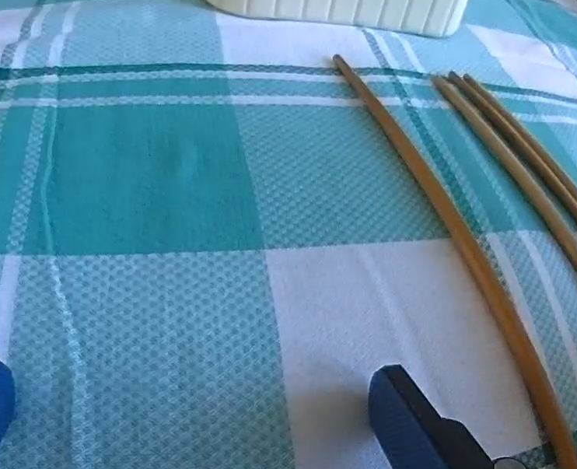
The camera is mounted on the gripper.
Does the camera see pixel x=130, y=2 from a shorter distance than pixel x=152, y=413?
no
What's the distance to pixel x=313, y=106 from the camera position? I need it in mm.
195 millimeters
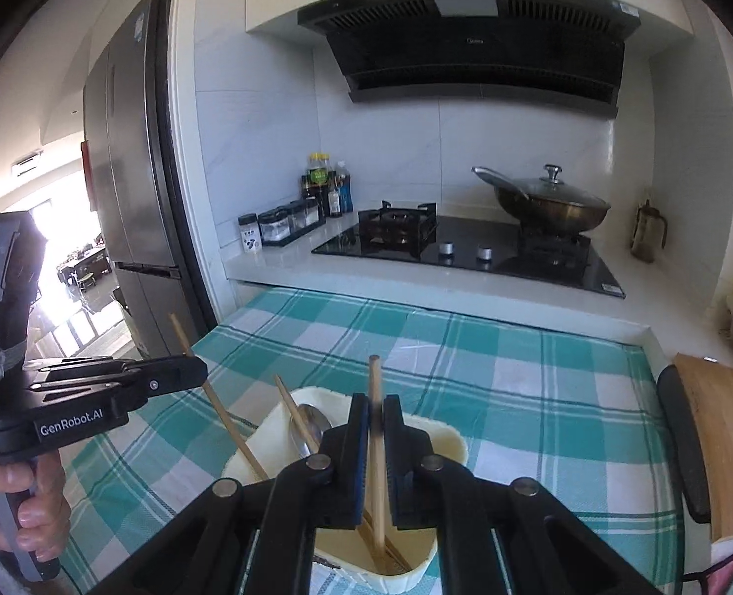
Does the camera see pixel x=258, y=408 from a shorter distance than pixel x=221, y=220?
yes
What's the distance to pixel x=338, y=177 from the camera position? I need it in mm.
1062 millimeters
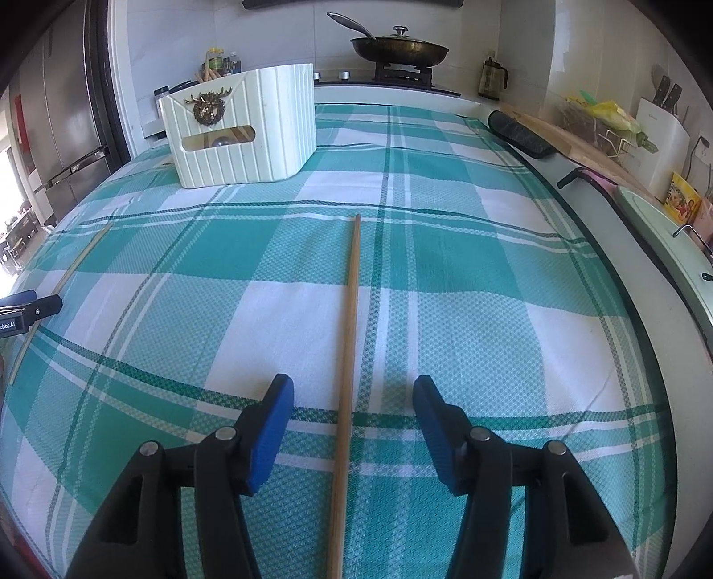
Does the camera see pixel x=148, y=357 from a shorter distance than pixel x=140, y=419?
no
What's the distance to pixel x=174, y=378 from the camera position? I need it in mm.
121 millimeters
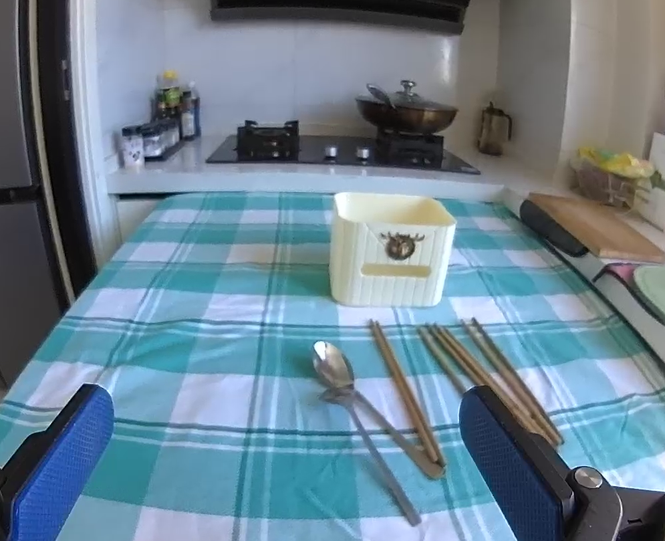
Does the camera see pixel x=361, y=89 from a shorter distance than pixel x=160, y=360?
no
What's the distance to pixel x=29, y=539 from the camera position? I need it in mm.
52 millimeters
